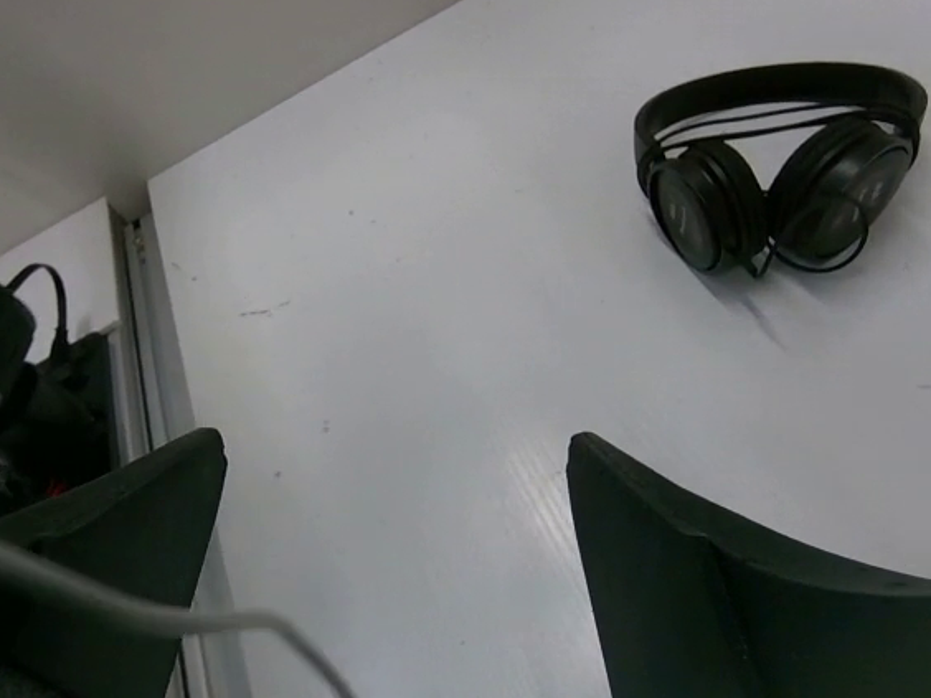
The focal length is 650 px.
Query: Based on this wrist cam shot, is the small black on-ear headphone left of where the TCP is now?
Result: No
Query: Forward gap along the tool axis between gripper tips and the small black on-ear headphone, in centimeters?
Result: 18.6 centimeters
